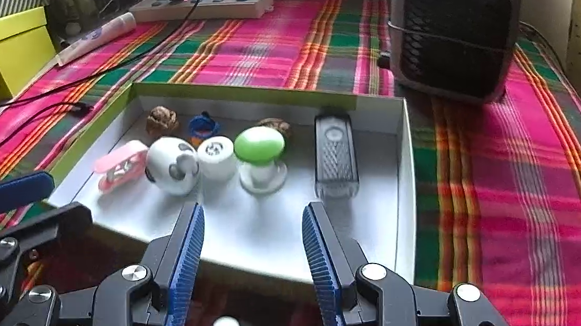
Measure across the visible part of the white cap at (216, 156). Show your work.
True span ≈ 3.4 cm
Edges: (214, 136), (220, 183)
Apparent span = √((220 − 214)² + (183 − 136)²) = 47 px
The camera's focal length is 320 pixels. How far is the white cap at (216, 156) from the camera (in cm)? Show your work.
Depth = focal length × true span ÷ apparent span = 320 × 3.4 ÷ 47 = 23.1 cm
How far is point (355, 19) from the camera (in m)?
0.421
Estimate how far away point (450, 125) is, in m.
0.236
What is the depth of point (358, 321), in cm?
6.5
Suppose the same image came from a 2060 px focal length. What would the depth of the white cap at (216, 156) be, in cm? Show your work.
Depth = focal length × true span ÷ apparent span = 2060 × 3.4 ÷ 47 = 149.0 cm
